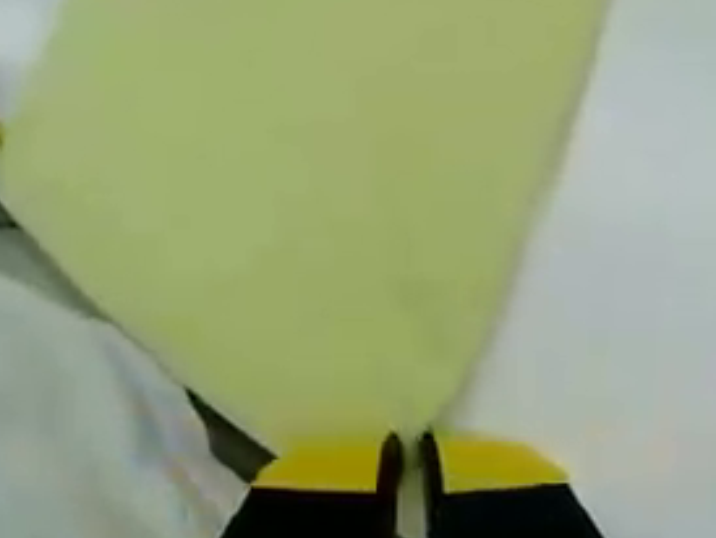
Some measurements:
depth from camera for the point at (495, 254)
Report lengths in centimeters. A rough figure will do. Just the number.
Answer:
13
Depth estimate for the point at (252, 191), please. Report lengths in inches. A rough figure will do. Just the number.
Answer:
7
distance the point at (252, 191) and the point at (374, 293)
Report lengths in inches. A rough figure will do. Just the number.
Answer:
2
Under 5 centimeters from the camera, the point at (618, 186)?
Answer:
nope
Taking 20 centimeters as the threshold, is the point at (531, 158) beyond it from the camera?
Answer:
nope
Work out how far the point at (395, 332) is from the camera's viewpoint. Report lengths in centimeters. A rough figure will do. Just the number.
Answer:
13
